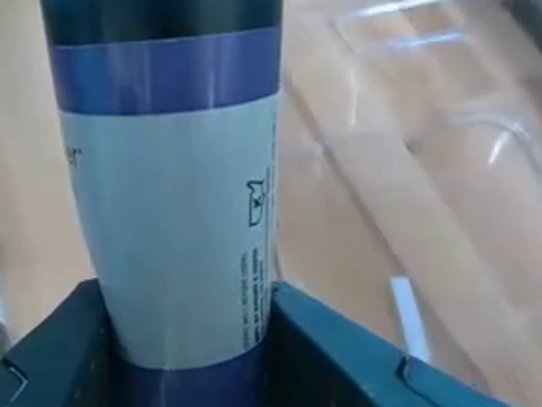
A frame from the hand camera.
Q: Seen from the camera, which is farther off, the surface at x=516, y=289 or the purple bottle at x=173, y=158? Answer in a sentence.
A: It's the surface at x=516, y=289.
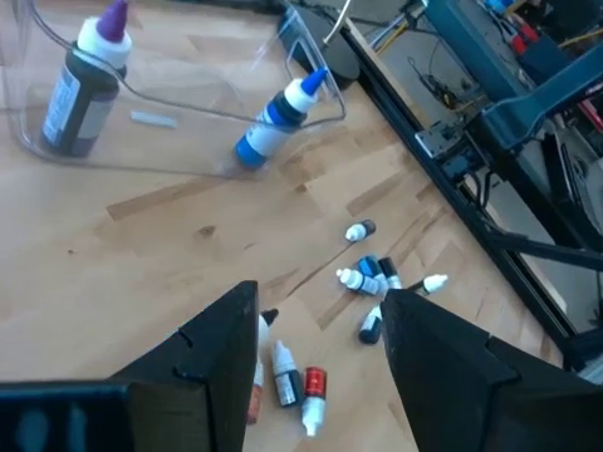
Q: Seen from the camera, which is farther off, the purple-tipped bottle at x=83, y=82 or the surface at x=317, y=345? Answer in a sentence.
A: It's the surface at x=317, y=345.
